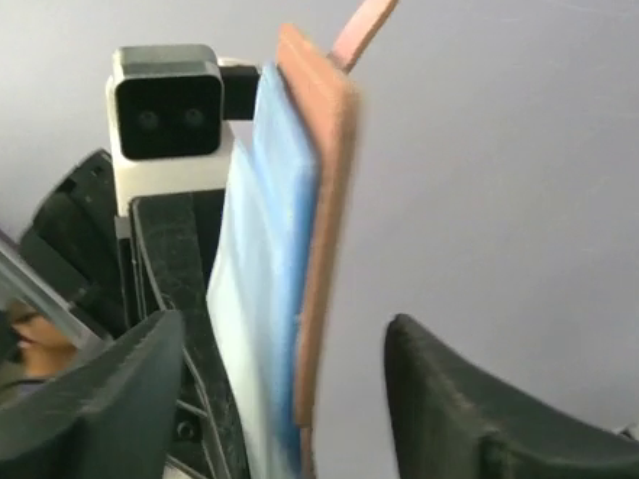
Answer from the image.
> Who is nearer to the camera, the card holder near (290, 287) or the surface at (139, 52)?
The card holder near (290, 287).
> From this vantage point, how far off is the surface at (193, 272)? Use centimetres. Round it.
22 centimetres.
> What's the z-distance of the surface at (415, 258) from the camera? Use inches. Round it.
26 inches.
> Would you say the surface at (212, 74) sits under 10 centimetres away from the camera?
Nope.
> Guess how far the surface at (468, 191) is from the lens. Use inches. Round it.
25 inches.
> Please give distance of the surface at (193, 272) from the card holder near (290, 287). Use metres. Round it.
0.12 metres.
